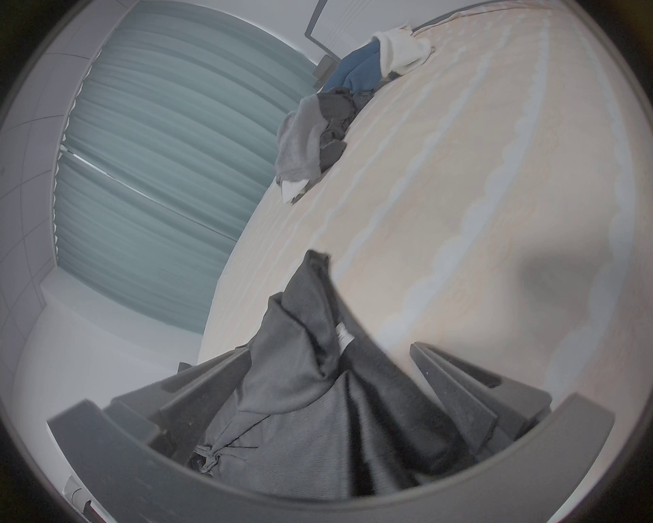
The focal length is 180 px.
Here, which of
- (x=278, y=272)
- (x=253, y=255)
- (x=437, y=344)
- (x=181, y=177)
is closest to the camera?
(x=437, y=344)

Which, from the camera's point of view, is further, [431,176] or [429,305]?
[431,176]

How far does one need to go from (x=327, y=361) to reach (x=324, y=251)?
0.115 meters

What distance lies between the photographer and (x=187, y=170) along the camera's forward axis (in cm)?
113.2

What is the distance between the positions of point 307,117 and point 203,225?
1.592m

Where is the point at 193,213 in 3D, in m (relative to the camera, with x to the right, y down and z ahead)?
(-1.201, -0.433, 1.330)

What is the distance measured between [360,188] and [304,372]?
7.39 inches

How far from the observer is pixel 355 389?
0.287ft

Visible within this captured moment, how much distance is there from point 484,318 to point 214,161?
171.5 cm

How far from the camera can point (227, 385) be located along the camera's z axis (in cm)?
6.4

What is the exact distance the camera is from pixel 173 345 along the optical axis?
1710 millimetres

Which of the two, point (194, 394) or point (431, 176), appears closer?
point (194, 394)

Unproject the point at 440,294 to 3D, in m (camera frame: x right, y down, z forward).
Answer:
(0.062, 0.017, 0.084)

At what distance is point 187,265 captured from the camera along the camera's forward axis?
1.549m

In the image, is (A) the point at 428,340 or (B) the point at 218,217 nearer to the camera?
(A) the point at 428,340

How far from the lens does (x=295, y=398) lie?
11.3cm

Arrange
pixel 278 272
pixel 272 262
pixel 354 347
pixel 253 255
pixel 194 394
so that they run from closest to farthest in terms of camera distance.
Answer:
pixel 194 394, pixel 354 347, pixel 278 272, pixel 272 262, pixel 253 255

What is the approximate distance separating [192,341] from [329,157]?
279.1 cm

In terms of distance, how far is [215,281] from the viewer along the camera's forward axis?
1.750 meters

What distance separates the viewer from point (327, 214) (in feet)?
0.739

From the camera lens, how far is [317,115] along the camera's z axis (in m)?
0.293

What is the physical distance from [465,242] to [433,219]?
2.8 centimetres

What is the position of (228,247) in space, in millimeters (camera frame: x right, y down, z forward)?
(-964, -139, 1611)
